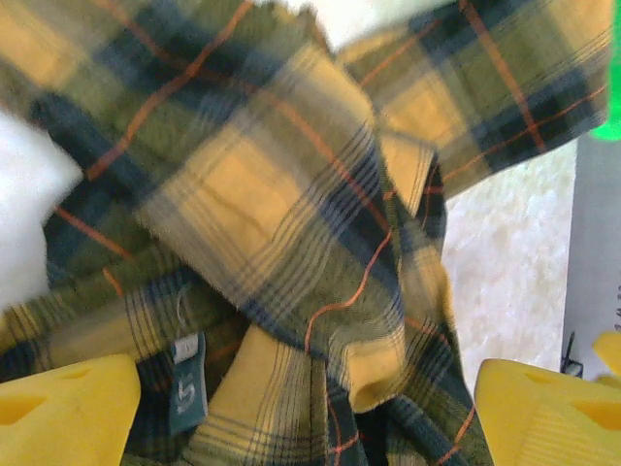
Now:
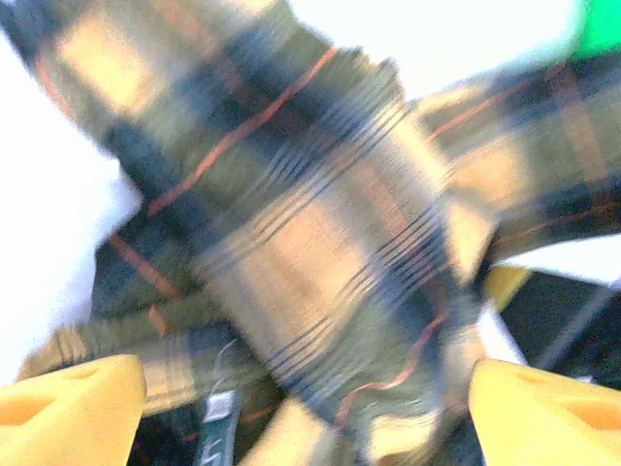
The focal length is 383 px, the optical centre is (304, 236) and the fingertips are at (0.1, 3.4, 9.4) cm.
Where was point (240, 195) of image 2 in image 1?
[172, 145]
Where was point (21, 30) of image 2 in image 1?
out of view
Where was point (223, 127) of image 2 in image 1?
[149, 88]
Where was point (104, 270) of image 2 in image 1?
[54, 240]
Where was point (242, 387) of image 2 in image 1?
[204, 328]
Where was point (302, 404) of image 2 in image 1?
[262, 327]
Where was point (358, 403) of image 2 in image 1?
[325, 328]
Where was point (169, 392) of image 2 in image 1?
[135, 344]
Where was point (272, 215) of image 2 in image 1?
[205, 156]
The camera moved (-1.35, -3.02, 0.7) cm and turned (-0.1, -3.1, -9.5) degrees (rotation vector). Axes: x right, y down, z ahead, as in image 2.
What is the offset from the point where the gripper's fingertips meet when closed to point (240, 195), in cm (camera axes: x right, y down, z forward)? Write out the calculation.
In image 1: (172, 145)
Lens distortion: small
With the camera's turn undone = (172, 145) rotated by (0.1, 3.1, 9.5) degrees = (211, 127)
Parallax in y = 127 − 195 = -68 px
Pixels from centre = 127 − 236 = -109 px
Depth = (focal length × move down − pixels from centre × move ahead) / parallax = (383 × (-3.02) − (-109) × 0.7) / (-68) = (-1156.66 − (-76.3)) / (-68) = -1080.36 / (-68) = 15.9 cm
Right of the camera = (x − centre x) × depth / focal length = (240 − 304) × 15.9 / 383 = -2.7 cm
Down from the camera = (y − centre y) × depth / focal length = (195 − 236) × 15.9 / 383 = -1.7 cm
Offset = (right, down, depth) − fingertips = (-2.7, -1.7, 15.9) − (0.1, 3.4, 9.4) = (-2.8, -5.1, 6.5) cm
Would the fingertips close on that exact spot? no
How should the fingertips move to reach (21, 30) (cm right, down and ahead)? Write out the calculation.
In image 1: out of view, so can't triangulate
Depth ≈ 14.4 cm
Right of the camera = (x − centre x) × depth / focal length = (21 − 304) × 14.4 / 383 = -10.6 cm
Down from the camera = (y − centre y) × depth / focal length = (30 − 236) × 14.4 / 383 = -7.7 cm
Offset = (right, down, depth) − fingertips = (-10.6, -7.7, 14.4) − (0.1, 3.4, 9.4) = (-10.7, -11.1, 5.0) cm
Would the fingertips close on that exact spot? no
